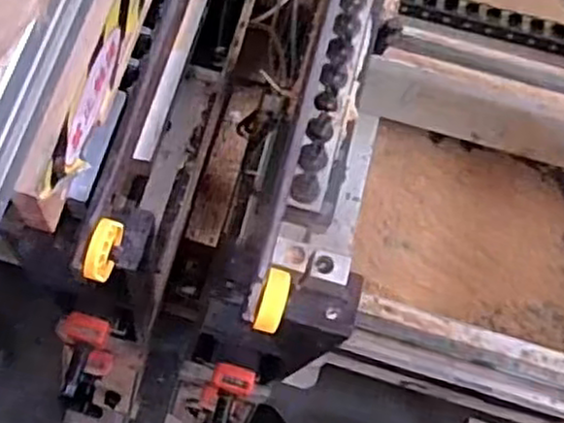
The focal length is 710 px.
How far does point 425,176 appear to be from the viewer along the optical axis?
5.358 ft

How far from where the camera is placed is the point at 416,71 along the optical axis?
4.832 ft

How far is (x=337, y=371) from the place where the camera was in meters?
1.395

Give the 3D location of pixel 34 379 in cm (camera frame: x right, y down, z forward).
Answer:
(-48.2, 32.8, 133.5)

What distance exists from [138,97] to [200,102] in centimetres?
47.7

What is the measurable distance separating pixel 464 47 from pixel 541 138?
0.254 m

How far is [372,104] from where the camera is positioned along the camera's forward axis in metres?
1.509

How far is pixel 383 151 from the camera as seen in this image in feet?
5.343

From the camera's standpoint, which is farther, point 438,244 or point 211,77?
point 438,244

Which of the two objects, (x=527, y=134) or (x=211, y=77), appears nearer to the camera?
(x=211, y=77)

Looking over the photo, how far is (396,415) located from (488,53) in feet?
2.351

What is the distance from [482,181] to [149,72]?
47.48 inches

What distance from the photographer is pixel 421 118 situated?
1546 mm

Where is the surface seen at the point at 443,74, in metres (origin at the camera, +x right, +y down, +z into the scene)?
(0.316, -0.279, 1.474)

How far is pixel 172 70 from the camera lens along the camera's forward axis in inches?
27.83

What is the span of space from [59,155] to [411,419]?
3.617 ft

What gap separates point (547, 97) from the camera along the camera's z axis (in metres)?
1.459

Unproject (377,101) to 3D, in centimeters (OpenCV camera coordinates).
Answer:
(19.1, -23.2, 150.7)

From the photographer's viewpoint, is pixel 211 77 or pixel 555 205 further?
pixel 555 205

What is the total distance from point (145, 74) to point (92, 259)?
0.535 ft

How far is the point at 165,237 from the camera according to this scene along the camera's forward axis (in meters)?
0.968
